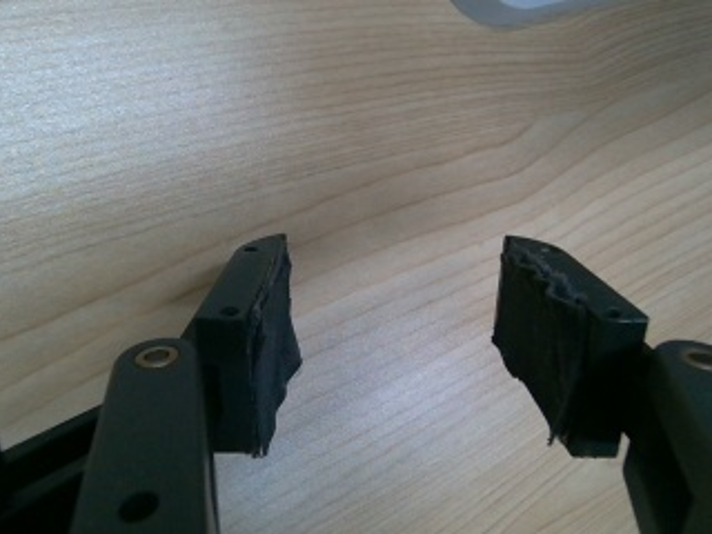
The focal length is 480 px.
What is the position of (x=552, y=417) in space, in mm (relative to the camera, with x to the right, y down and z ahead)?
(34, 26, 84)

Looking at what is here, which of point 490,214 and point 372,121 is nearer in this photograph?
point 372,121

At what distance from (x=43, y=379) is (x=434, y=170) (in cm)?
10.9

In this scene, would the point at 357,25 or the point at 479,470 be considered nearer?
the point at 357,25

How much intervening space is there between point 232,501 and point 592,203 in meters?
0.147

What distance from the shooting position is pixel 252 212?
11.6cm

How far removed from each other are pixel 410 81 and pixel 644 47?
0.102 meters

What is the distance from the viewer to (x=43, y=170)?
96 millimetres

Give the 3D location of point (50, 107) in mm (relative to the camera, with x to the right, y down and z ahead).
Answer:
(-62, -32, 95)

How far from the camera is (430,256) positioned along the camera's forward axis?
0.140 metres

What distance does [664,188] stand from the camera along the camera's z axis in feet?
0.609

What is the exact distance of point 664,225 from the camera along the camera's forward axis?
0.615ft

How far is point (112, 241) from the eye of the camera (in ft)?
0.337

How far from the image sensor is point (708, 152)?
19.7cm

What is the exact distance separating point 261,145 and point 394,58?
45mm

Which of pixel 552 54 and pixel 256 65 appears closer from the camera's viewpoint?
pixel 256 65

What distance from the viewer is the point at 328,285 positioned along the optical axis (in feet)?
0.415
